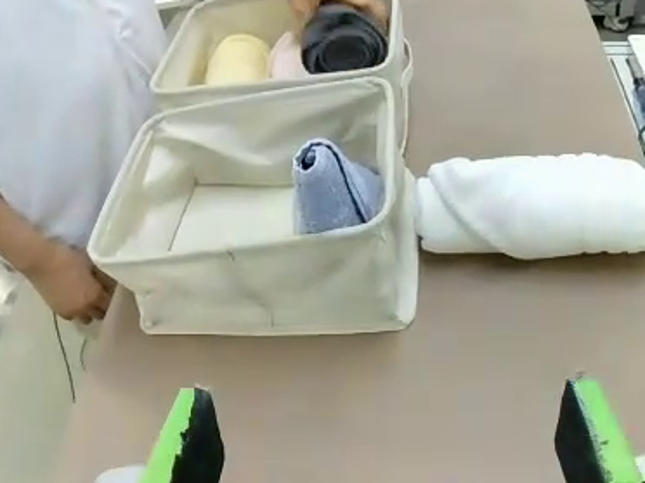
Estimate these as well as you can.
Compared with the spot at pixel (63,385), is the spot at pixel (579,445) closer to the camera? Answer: yes
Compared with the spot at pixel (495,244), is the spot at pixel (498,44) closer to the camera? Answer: no
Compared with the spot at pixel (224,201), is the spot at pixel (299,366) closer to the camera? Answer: yes
